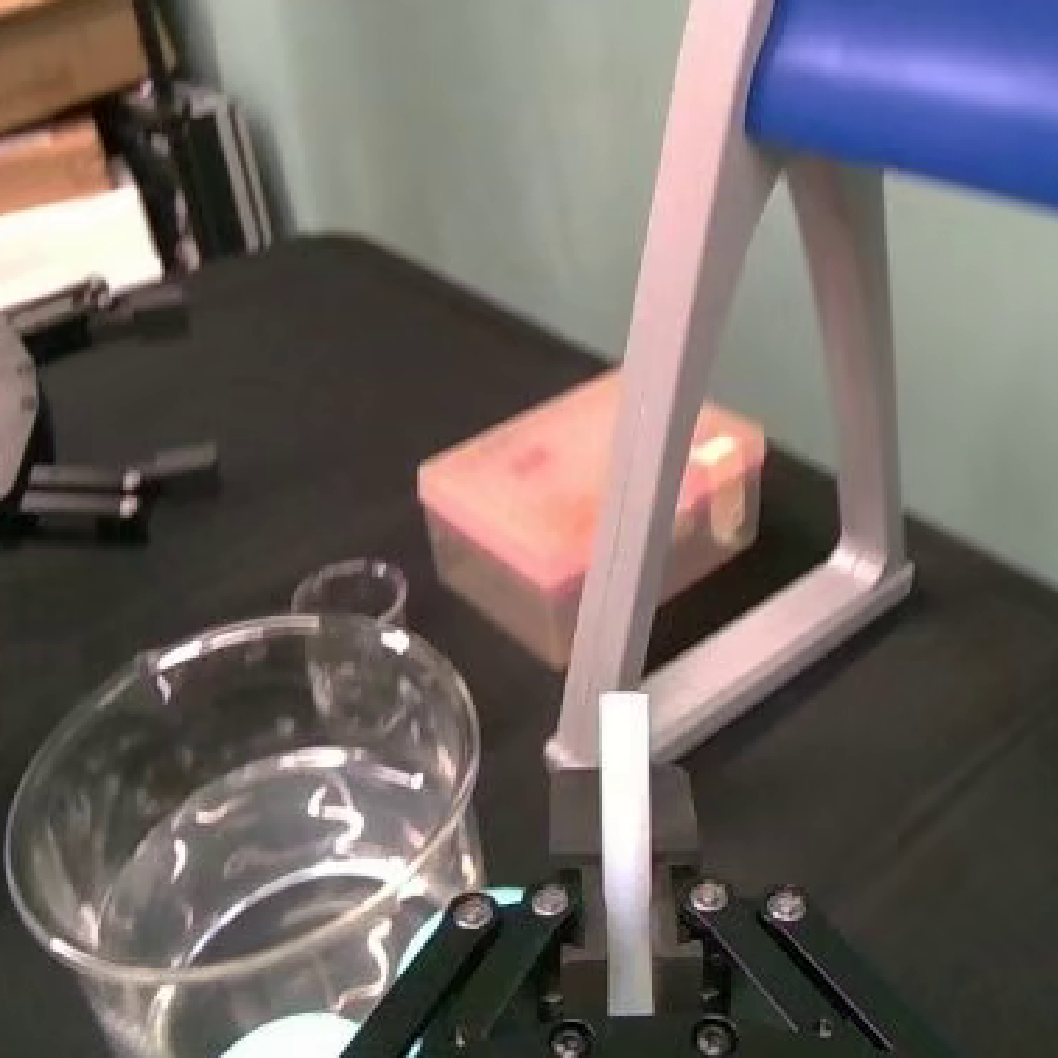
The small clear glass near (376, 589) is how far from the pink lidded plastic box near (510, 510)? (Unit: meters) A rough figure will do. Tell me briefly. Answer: Estimated: 0.06 metres.
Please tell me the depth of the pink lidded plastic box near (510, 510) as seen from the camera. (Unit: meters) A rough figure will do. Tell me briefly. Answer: About 0.41 metres from the camera.
